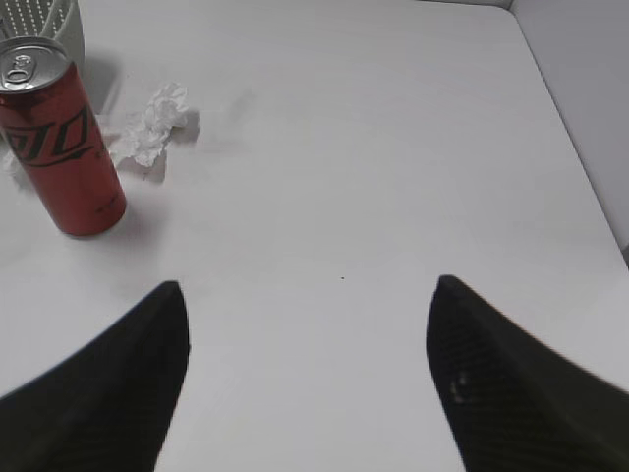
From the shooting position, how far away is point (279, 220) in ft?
1.310

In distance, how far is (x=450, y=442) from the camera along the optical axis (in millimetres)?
300

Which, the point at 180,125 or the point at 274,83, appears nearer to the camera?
the point at 180,125

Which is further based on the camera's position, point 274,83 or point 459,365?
point 274,83

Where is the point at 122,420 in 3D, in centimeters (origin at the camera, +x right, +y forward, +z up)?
(-3.3, 8.2, -3.4)

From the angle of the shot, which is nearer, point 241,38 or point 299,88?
point 299,88

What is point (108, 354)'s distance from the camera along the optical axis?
0.279ft

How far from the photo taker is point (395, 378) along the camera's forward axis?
324mm

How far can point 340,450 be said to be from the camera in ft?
0.960

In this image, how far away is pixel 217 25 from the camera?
57.2cm

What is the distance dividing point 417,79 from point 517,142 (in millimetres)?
129

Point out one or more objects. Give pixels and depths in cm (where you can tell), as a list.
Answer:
- basket [44, 22]
- tissue [152, 122]: 43.2 cm
- can [62, 133]: 30.0 cm

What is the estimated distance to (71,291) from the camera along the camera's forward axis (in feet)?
1.132

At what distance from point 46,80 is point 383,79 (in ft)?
1.143

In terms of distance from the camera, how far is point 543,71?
56.2 cm

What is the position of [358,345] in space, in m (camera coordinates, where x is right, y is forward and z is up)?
(0.029, 0.336, -0.089)

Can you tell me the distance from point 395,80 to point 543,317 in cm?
29.4

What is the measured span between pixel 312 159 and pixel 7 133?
239 millimetres
